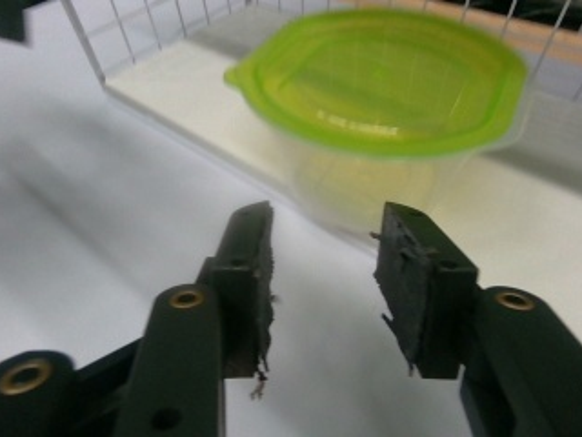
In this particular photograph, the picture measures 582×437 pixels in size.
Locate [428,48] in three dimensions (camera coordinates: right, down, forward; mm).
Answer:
(60, -74, 172)

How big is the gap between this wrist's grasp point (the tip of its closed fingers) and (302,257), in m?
0.079

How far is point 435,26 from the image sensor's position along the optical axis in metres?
0.173

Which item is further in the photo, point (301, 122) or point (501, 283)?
point (501, 283)

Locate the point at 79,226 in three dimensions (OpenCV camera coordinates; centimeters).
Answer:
(-11.3, 0.4, 20.9)

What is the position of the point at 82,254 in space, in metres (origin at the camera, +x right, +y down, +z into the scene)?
(-0.105, 0.018, 0.197)

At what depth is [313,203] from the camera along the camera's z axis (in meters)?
0.197

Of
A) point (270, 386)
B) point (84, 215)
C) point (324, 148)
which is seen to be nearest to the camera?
point (324, 148)

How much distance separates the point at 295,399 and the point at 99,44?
0.339 m

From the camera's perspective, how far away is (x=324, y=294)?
17.7 centimetres

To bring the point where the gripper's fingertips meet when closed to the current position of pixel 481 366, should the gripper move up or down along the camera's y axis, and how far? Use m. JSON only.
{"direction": "down", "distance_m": 0.019}

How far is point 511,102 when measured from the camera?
0.134 meters

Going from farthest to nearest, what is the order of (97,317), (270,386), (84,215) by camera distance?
1. (84,215)
2. (97,317)
3. (270,386)

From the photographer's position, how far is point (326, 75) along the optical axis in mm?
173

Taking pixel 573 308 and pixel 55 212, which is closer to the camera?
pixel 573 308

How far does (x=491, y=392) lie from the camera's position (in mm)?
65

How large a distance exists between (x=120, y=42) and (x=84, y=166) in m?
0.160

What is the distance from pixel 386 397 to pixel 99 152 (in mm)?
216

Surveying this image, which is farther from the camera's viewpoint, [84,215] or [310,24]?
[84,215]

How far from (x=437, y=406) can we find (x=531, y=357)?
4.03 inches

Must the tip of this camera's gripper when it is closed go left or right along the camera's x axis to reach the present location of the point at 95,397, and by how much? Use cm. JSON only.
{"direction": "left", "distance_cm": 3.9}

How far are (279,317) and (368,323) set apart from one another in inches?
1.49

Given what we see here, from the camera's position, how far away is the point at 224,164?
0.230 m

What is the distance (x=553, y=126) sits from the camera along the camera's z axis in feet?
0.724

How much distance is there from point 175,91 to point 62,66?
0.133 m

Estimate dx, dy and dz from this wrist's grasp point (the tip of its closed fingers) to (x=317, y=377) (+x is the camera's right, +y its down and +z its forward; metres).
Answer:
(0.003, 0.056, 0.041)

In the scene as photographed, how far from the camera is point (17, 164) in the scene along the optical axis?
24.4cm
